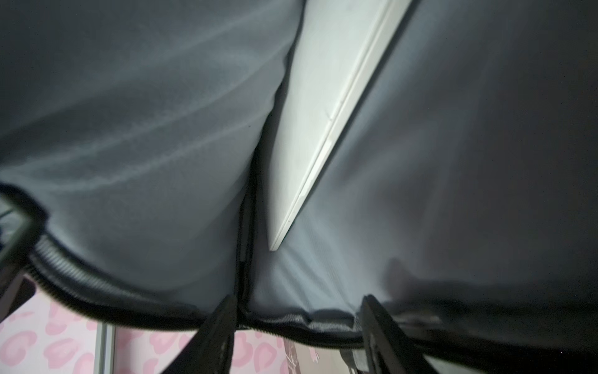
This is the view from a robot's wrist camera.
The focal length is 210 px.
depth of pixel (x=241, y=343)
A rough figure will do. Tell me briefly.
57 centimeters, roughly.
the depth at pixel (x=342, y=17)? A rough figure will do. Tell me briefly.
I'd estimate 7 centimeters.
What is the distance between the camera and pixel (x=270, y=342)? A rough figure will do. Tell me briefly.
That's 59 centimeters.
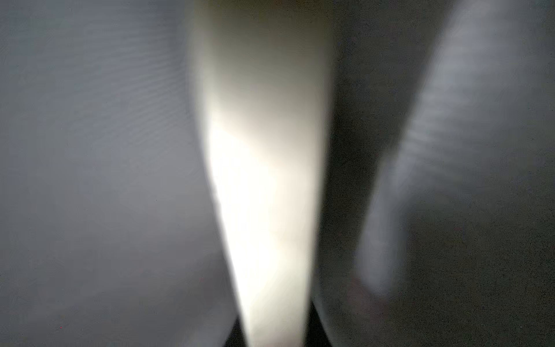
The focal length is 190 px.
depth of pixel (x=239, y=300)
A rough figure will do. Tell me briefly.
6 centimeters, roughly.
the depth at pixel (x=227, y=318)? A rough figure will do. Tell me briefly.
I'd estimate 14 centimeters.
